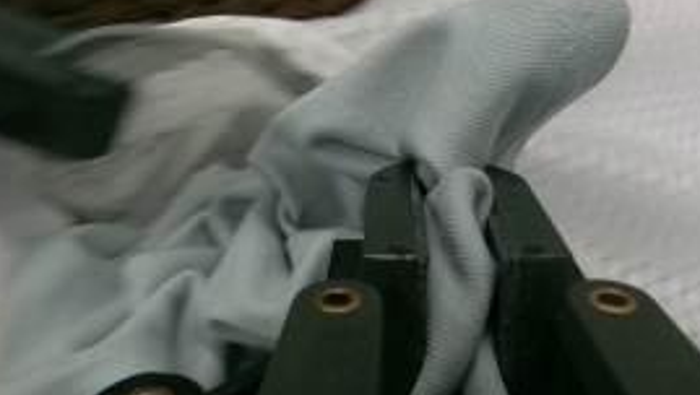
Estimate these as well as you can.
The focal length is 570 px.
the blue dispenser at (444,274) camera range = No blue dispenser in view.
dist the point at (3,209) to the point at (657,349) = 24.1 centimeters.
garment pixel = (456,81)
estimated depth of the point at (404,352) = 7.8 centimeters.
